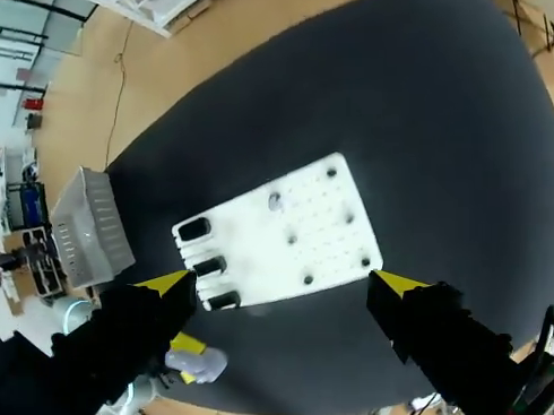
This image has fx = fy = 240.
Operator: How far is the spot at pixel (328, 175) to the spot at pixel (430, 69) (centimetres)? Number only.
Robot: 20.4
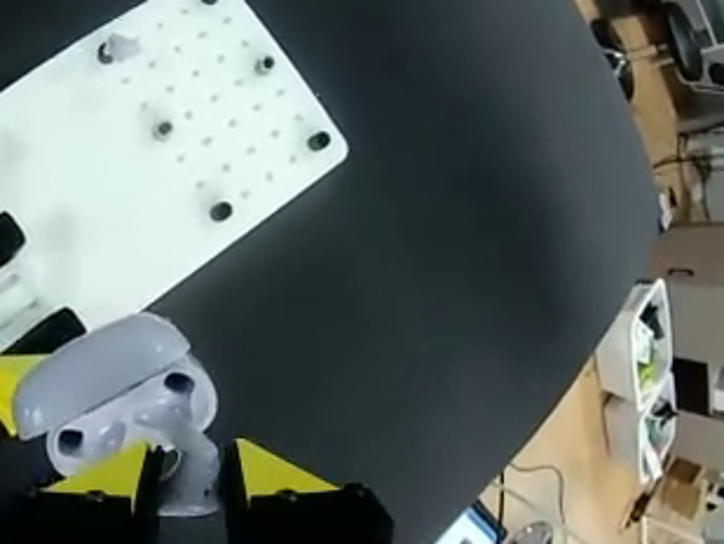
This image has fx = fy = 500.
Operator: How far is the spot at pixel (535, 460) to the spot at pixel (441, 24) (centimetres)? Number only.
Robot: 150.5
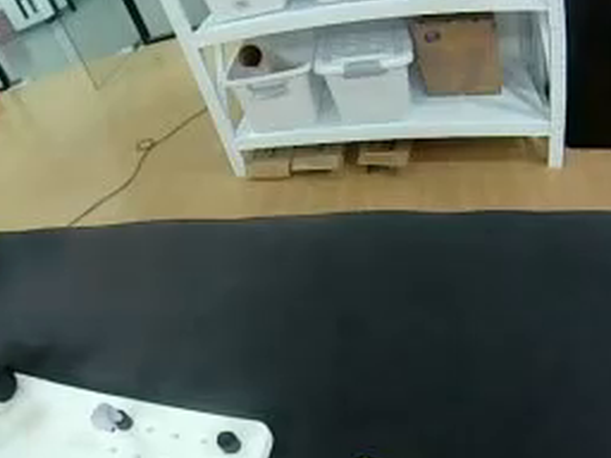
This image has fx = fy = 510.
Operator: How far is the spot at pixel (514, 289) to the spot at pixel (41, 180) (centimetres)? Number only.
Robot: 250.4
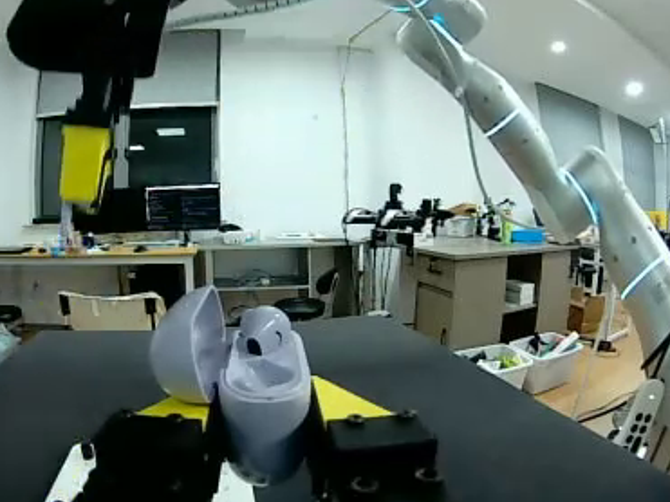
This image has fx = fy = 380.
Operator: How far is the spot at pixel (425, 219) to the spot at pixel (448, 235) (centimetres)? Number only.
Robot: 69.9
